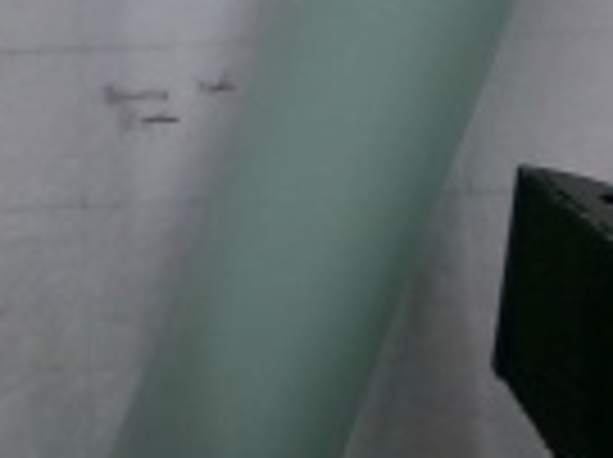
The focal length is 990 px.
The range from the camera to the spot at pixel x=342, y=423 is 10.4 cm.
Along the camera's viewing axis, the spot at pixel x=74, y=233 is 12.0 cm out.
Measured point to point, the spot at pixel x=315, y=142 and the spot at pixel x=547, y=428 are 3.5 cm apart.
